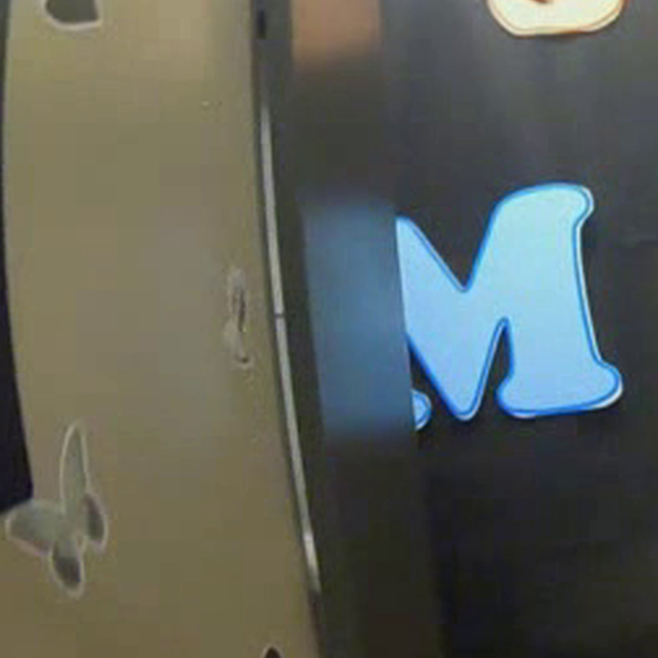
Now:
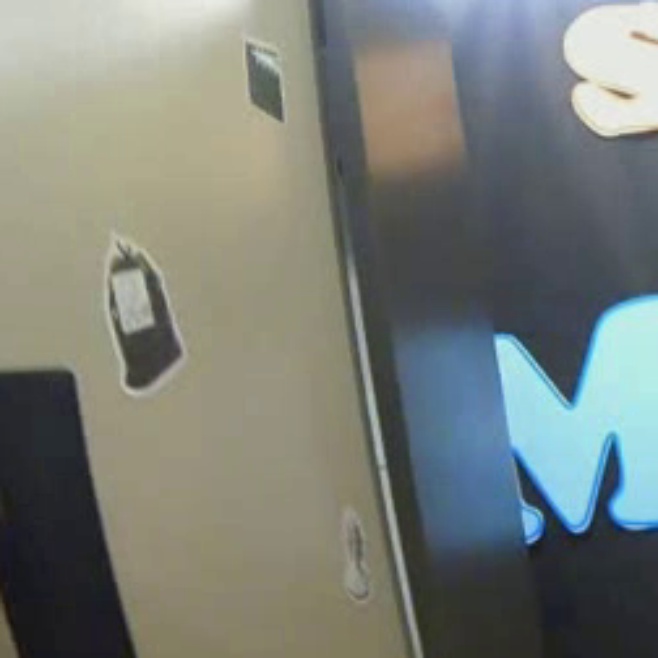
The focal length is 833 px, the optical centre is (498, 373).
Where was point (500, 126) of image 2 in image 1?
[416, 21]
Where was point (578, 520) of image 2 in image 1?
[465, 407]
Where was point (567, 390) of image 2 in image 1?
[462, 274]
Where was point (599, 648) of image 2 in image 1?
[481, 539]
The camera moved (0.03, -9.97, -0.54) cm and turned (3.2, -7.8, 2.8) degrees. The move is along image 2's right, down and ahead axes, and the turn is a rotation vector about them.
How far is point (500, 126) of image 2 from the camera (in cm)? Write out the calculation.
Same point in image 1: (416, 21)
Lens distortion: too large to triangulate
Estimated depth ≈ 108.4 cm
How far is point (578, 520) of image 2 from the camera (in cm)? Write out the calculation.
Same point in image 1: (465, 407)
Lens distortion: too large to triangulate
Estimated depth ≈ 93.9 cm
